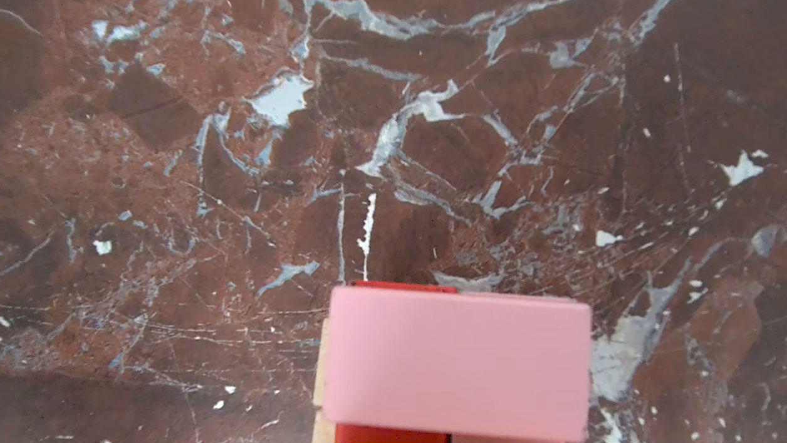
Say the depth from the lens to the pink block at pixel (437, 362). The depth of the pink block at pixel (437, 362) is 97 millimetres.
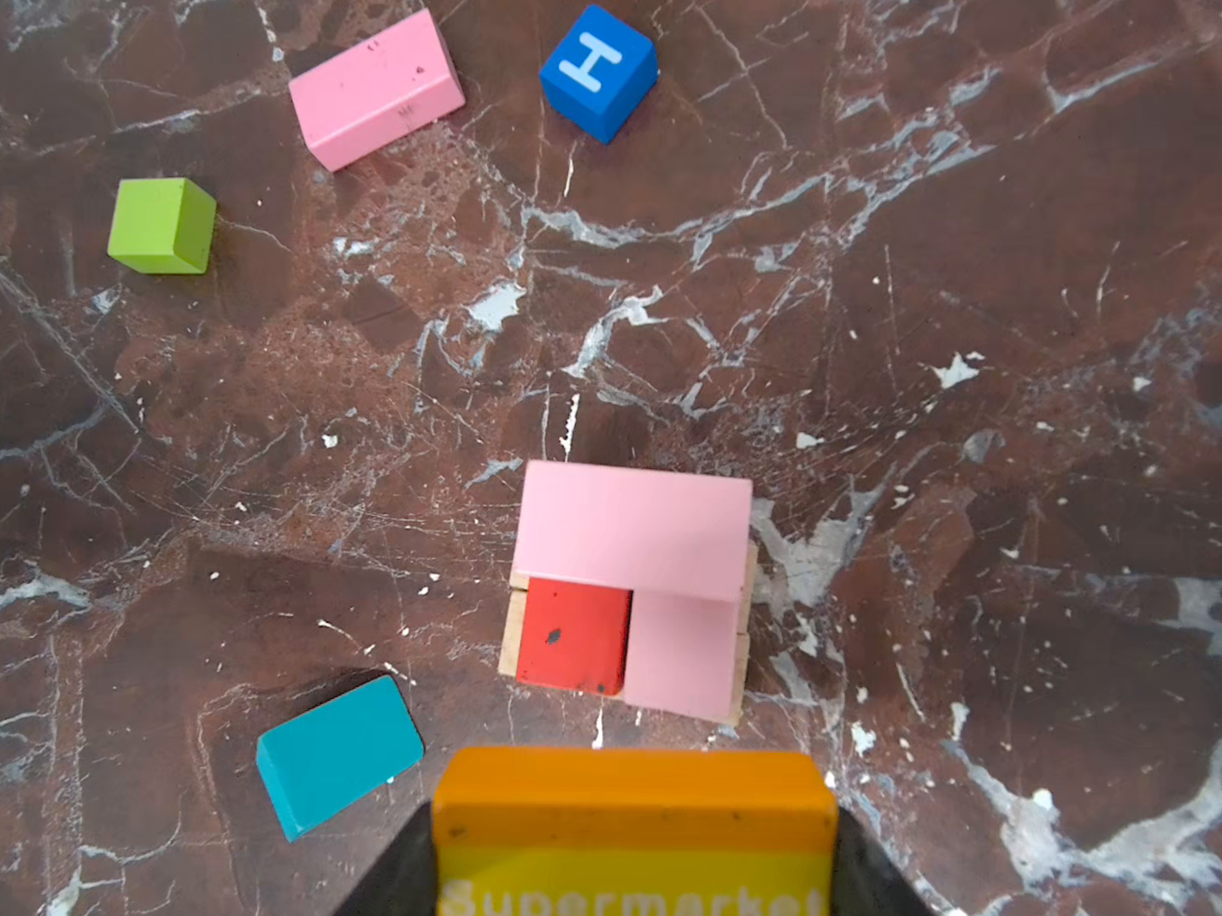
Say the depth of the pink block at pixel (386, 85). The depth of the pink block at pixel (386, 85) is 215 millimetres.
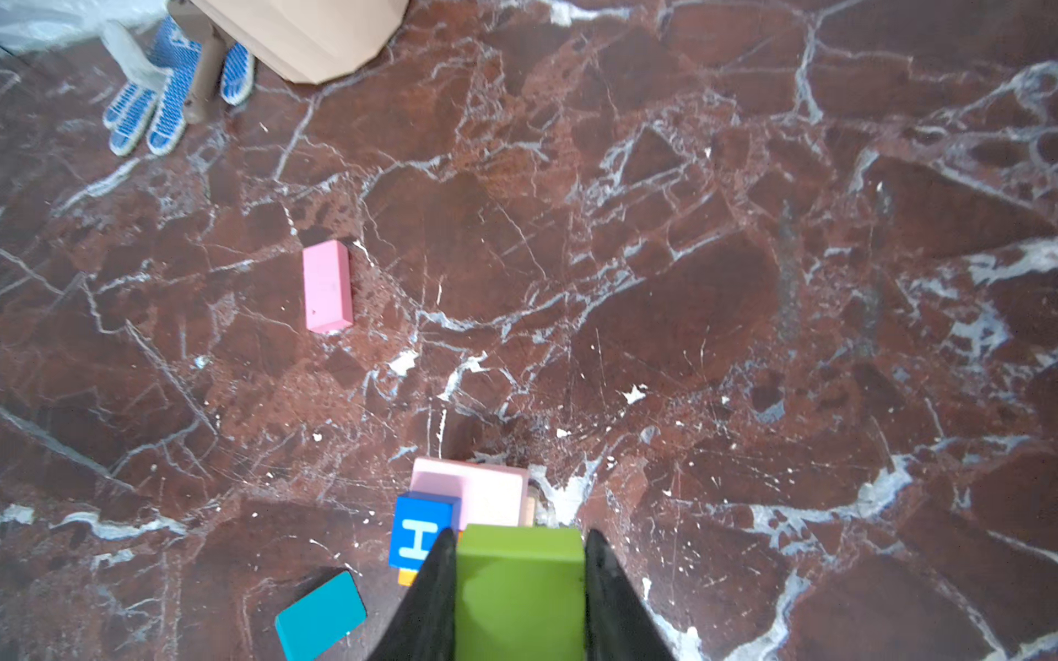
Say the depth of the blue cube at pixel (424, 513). The depth of the blue cube at pixel (424, 513) is 180 millimetres.
